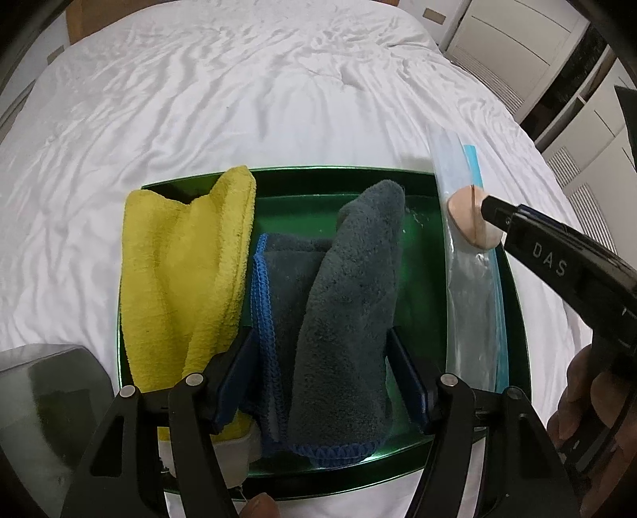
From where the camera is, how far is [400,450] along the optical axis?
0.422 ft

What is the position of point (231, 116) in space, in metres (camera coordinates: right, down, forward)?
(-0.087, -0.148, 0.195)

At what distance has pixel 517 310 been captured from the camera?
0.153 metres

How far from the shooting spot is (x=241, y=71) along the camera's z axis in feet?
0.788

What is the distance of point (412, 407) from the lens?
7.2cm

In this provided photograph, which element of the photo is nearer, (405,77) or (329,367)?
(329,367)

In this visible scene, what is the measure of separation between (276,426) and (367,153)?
219 mm

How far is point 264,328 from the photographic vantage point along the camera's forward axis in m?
0.107

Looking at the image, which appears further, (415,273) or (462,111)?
(462,111)

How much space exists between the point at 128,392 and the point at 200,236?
10.5 centimetres

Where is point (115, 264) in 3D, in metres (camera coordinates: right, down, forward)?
(-0.148, -0.003, 0.132)

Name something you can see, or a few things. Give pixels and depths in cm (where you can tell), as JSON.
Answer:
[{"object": "green tray", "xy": [513, 303], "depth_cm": 15.7}, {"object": "grey towel", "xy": [350, 287]}]

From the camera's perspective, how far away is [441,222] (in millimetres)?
198

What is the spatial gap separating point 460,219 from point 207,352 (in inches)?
6.87

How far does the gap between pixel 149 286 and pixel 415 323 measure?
17.4 centimetres

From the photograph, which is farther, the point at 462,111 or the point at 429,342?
the point at 462,111

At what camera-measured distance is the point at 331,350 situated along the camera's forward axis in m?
0.088

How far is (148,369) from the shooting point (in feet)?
0.316
